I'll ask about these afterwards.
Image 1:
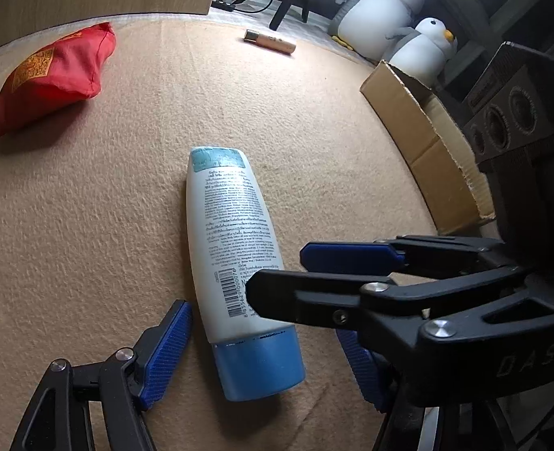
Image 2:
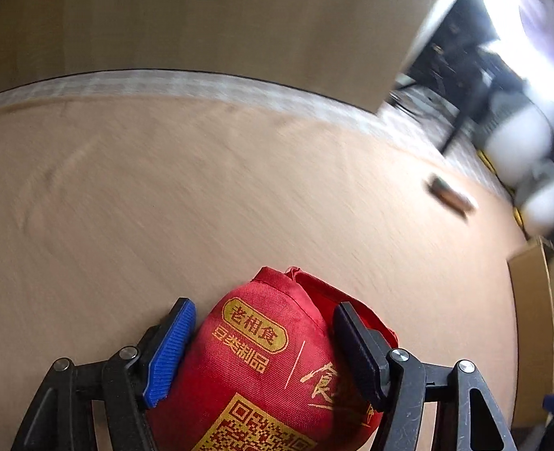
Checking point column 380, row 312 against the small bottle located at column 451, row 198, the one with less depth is point column 380, row 312.
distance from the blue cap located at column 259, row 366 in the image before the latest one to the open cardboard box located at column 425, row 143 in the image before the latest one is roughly 29.8 centimetres
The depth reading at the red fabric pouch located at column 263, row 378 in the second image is 7.5 centimetres.
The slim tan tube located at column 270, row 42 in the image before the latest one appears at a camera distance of 27.5 centimetres.
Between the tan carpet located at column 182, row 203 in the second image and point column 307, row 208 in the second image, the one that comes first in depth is the tan carpet located at column 182, row 203 in the second image.
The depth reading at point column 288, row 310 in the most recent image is 9.6 centimetres.
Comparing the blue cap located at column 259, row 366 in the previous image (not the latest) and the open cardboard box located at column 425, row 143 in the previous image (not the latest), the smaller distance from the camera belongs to the blue cap.
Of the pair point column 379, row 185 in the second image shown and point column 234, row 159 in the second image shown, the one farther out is point column 379, row 185 in the second image shown.
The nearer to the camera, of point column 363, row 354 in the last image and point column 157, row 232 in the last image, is point column 363, row 354 in the last image.
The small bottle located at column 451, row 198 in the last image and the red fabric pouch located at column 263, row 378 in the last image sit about 26.1 centimetres from each other.
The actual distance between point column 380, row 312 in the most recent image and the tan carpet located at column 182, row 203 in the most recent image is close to 14.5 centimetres.
